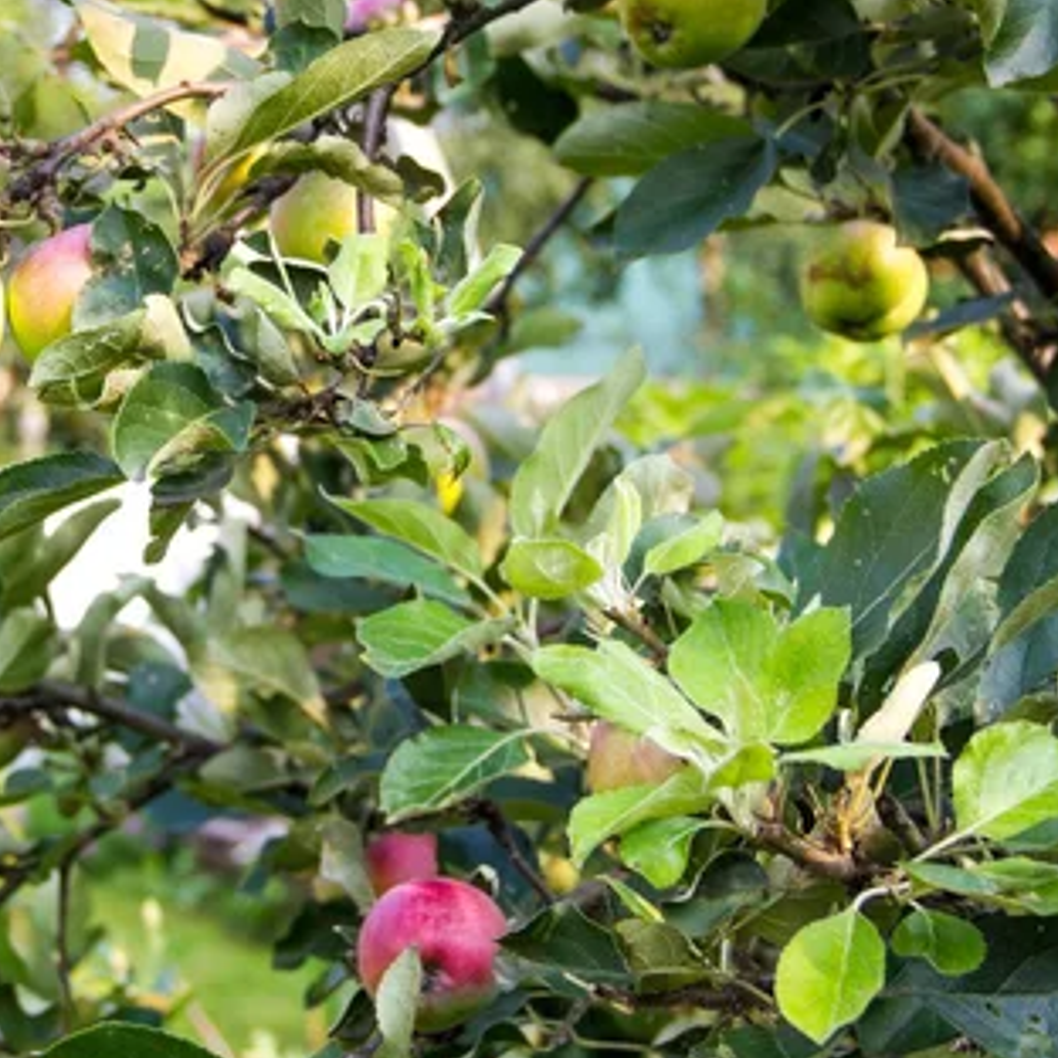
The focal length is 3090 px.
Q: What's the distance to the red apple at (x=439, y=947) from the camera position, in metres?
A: From where the picture was taken, the red apple at (x=439, y=947) is about 1.294 metres away.
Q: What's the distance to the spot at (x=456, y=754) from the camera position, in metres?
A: From where the picture was taken, the spot at (x=456, y=754) is about 1.216 metres away.
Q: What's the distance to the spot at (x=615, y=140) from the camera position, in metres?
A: From where the picture was taken, the spot at (x=615, y=140) is about 1.587 metres away.
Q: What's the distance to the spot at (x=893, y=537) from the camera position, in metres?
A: From where the picture was taken, the spot at (x=893, y=537) is about 1.227 metres away.
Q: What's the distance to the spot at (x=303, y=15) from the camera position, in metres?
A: From where the picture was taken, the spot at (x=303, y=15) is about 1.313 metres away.
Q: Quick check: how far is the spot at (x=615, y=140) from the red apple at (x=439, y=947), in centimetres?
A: Measured point to point, the spot at (x=615, y=140) and the red apple at (x=439, y=947) are 47.9 centimetres apart.
